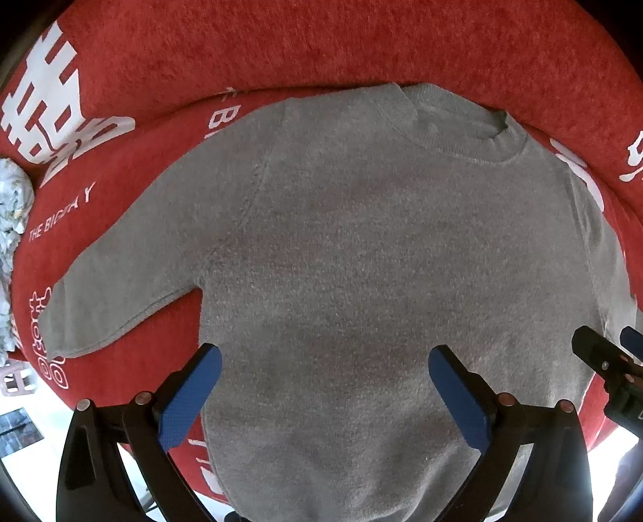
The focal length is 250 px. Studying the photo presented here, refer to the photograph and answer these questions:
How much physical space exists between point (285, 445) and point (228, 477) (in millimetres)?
64

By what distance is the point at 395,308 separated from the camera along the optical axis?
149 millimetres

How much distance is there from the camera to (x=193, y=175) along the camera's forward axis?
0.187m

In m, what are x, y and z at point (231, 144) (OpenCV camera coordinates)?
(-0.081, -0.114, 0.187)

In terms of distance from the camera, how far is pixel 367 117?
0.173 metres

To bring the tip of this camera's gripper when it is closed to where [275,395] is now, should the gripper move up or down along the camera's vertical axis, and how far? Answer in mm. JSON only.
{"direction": "down", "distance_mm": 45}

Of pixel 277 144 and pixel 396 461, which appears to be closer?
pixel 396 461

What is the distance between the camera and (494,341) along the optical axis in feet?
0.436

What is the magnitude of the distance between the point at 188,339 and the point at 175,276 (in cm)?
5.5

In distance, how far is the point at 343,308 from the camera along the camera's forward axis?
153mm

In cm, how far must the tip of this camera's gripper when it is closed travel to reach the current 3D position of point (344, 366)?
3.0

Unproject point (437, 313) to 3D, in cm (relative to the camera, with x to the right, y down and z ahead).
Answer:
(7.2, 2.5, 14.5)

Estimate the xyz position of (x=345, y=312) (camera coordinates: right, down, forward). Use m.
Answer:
(0.014, 0.023, 0.153)

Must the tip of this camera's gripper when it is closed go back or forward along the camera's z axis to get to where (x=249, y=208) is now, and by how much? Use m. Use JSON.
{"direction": "forward", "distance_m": 0.045}

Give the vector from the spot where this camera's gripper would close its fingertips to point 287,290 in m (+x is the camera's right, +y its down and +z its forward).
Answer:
(-0.022, -0.025, 0.025)

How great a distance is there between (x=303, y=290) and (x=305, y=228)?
0.137 ft

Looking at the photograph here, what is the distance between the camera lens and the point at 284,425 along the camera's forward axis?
0.466 ft

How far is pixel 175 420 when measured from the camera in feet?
0.210

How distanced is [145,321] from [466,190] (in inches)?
11.73

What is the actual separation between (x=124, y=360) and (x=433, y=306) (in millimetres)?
288

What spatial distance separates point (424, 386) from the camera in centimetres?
13.6

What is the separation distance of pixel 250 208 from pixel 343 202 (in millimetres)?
68

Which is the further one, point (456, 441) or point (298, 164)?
point (298, 164)

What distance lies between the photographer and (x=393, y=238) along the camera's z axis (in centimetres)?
15.7
